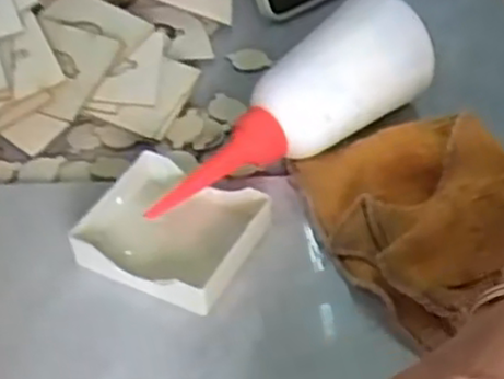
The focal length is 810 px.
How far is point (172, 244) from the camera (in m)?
0.39
